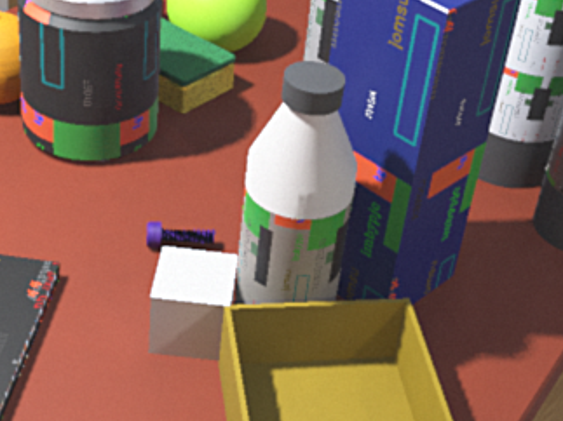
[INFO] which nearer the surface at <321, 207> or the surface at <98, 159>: The surface at <321, 207>
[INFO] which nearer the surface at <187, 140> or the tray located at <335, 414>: The tray located at <335, 414>
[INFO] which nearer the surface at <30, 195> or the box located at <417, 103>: The box located at <417, 103>
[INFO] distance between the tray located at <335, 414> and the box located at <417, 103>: 16.8 cm
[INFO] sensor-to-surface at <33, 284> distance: 63.2 cm
